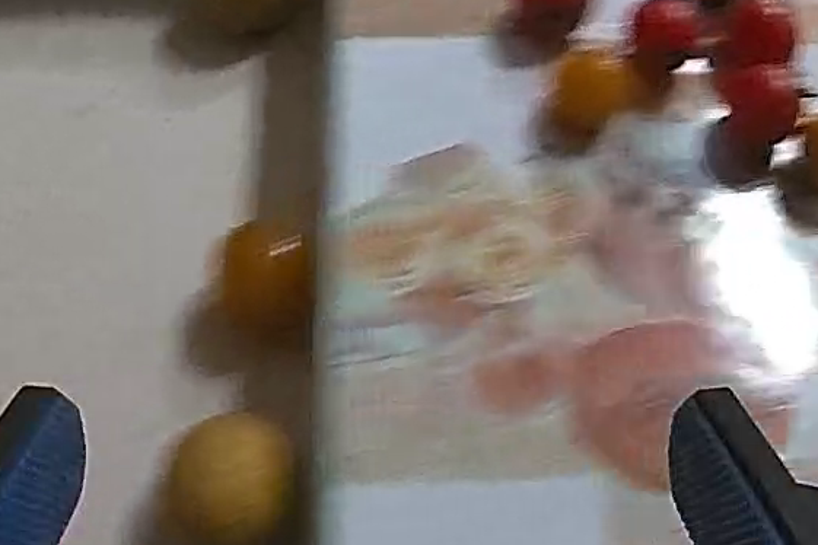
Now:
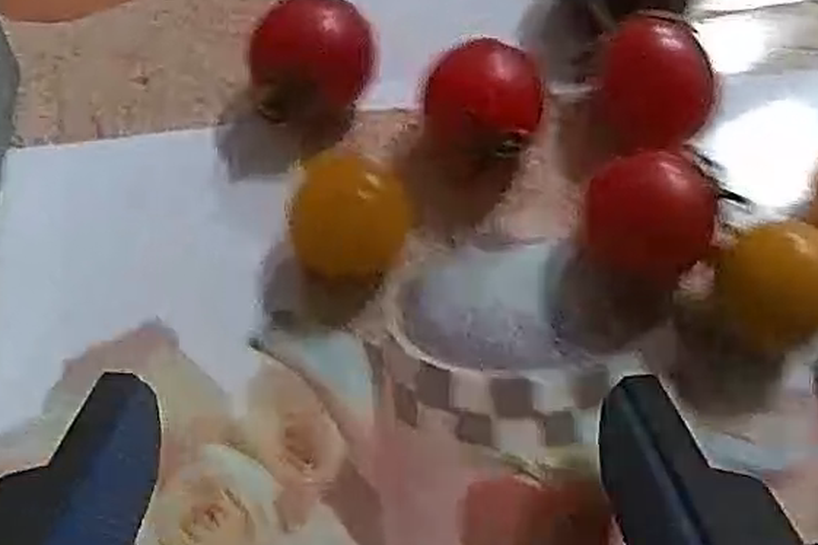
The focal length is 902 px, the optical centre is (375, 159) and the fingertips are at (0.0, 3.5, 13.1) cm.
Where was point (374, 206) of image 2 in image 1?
[607, 87]
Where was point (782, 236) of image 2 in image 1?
out of view
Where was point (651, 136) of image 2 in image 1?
[761, 63]
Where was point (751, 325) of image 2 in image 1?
out of view
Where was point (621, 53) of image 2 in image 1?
[742, 15]
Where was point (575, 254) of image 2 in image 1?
[717, 128]
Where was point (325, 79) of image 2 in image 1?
[567, 11]
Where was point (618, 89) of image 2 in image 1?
[741, 37]
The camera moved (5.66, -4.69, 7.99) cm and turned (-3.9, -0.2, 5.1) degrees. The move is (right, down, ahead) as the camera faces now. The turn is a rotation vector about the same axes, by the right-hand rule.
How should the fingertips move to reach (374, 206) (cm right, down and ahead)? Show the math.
In image 1: (607, 87)
Lens distortion: small
With the camera's turn undone = (607, 87) rotated by (3.9, 0.2, -5.1) degrees = (602, 4)
Shift in x = 602 - 374 = 228 px
Pixels from centre = 602 - 375 = 227 px
Depth = (focal length × move right - pixels from centre × move ahead) / shift = (902 × 5.66 - 227 × 7.99) / 228 = (5105.32 - 1813.73) / 228 = 3291.59 / 228 = 14.4 cm
Right of the camera = (x - centre x) × depth / focal length = (374 - 375) × 14.4 / 902 = 0.0 cm
Down from the camera = (y - centre y) × depth / focal length = (206 - 159) × 14.4 / 902 = 0.8 cm
Offset = (right, down, depth) - fingertips = (0.0, 0.8, 14.4) - (0.0, 3.5, 13.1) = (0.0, -2.7, 1.3) cm
Is that point where the fingertips would close? no
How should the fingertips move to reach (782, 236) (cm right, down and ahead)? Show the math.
In image 1: out of view, so can't triangulate
Depth by eye ≈ 12.4 cm
Right of the camera ≈ 6.0 cm
Down from the camera ≈ 1.2 cm
Offset = (right, down, depth) - fingertips = (6.0, 1.2, 12.4) - (0.0, 3.5, 13.1) = (6.0, -2.3, -0.7) cm
Is that point where the fingertips would close? no
